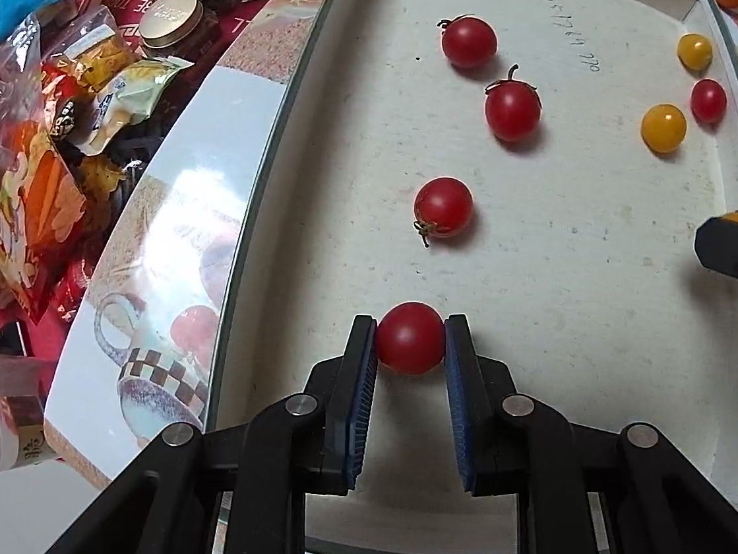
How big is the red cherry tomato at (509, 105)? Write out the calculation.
True size ≈ 2.3 cm
Edge pixels: (493, 83), (529, 133)
Size in the image = sqrt((529 - 493)^2 + (133 - 83)^2) = 62 px
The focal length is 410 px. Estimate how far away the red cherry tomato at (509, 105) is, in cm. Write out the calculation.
Distance = focal length * true size / size in the image = 410 * 2.3 / 62 = 15.2 cm
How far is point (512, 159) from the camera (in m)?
0.157
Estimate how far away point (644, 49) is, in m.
0.187
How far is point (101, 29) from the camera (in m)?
0.311
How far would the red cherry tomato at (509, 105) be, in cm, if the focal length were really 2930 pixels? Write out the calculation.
Distance = focal length * true size / size in the image = 2930 * 2.3 / 62 = 108.7 cm
